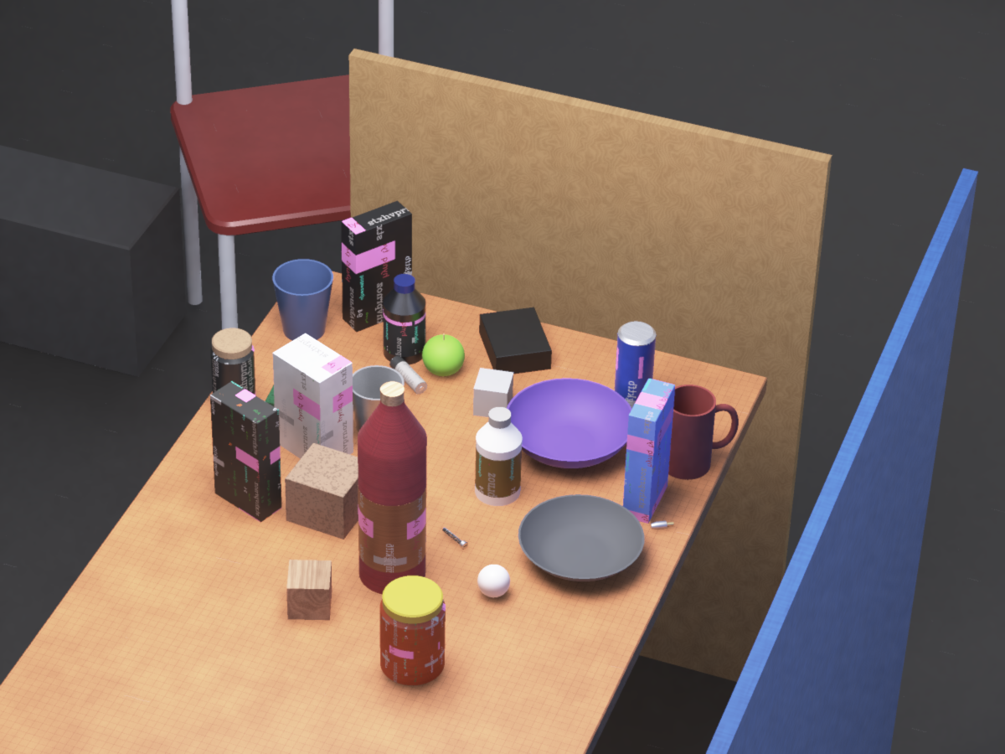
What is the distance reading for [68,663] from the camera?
3723 mm

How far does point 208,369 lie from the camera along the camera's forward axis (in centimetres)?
550.0

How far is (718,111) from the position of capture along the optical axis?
622.2 centimetres

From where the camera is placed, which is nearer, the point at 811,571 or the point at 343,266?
the point at 811,571

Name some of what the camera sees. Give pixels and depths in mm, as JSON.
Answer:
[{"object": "box", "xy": [373, 261], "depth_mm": 4211}, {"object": "cube", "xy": [309, 590], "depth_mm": 3764}]

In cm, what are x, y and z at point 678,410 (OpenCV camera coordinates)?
(24.2, 4.7, 403.6)

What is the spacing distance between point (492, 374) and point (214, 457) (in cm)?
42.8

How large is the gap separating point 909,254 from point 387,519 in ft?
7.657

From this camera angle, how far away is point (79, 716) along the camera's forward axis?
365.1 centimetres

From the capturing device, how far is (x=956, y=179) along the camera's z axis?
604.6cm

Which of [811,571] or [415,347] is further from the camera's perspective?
[415,347]

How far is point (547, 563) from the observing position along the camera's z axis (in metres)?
3.882

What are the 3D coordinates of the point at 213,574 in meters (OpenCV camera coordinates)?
(-0.379, 0.259, 3.860)

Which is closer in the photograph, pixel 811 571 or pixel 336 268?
pixel 811 571

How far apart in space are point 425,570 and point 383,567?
0.283ft

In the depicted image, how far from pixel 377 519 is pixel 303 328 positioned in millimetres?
546

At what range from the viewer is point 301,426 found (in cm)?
400.5

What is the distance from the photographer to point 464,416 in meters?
4.126
